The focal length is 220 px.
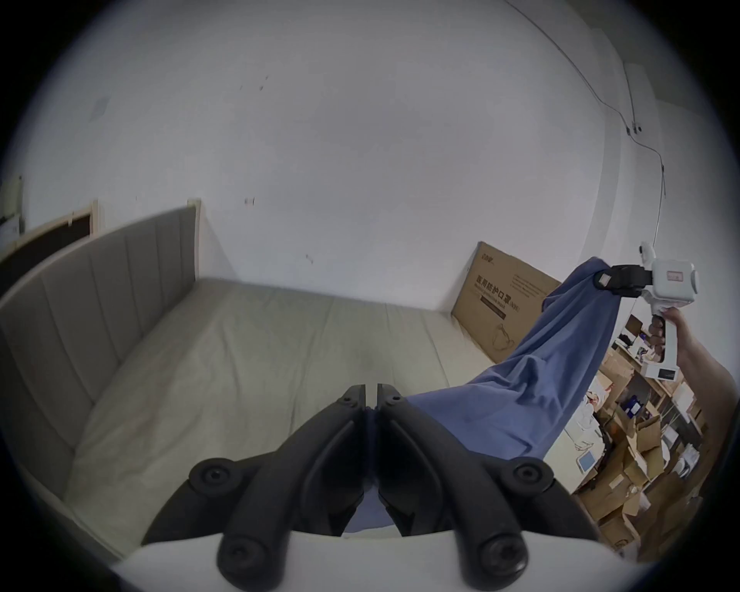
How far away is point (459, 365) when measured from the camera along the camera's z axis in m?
0.852

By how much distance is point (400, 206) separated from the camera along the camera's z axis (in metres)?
1.010

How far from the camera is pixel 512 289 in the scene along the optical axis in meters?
0.938

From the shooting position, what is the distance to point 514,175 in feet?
3.352

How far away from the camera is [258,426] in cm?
40.7

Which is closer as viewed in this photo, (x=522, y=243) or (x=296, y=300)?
(x=296, y=300)

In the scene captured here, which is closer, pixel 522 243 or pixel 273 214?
pixel 273 214

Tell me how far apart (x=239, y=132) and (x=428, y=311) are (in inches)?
54.66

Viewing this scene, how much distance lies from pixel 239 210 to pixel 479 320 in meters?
1.360

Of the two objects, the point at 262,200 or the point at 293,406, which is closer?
the point at 293,406

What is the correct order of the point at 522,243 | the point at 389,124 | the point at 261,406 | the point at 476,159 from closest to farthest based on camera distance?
the point at 261,406 < the point at 389,124 < the point at 476,159 < the point at 522,243

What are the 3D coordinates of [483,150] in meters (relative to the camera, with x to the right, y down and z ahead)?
(0.624, -0.806, 0.930)

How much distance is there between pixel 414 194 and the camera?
3.257 ft

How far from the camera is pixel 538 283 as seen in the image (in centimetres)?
79.5

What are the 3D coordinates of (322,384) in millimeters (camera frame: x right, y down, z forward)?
(-138, 252, 590)

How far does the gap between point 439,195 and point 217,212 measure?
43.29 inches

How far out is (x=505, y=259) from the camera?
1.010m

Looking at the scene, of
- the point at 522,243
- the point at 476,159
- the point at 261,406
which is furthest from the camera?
the point at 522,243

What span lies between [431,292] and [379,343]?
0.576 meters

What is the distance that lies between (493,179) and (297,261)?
1182 mm

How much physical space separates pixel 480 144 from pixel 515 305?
88.2 centimetres

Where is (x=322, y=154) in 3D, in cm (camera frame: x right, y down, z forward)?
(-21.4, -63.0, 82.6)

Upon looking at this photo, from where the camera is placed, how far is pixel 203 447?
30.2cm
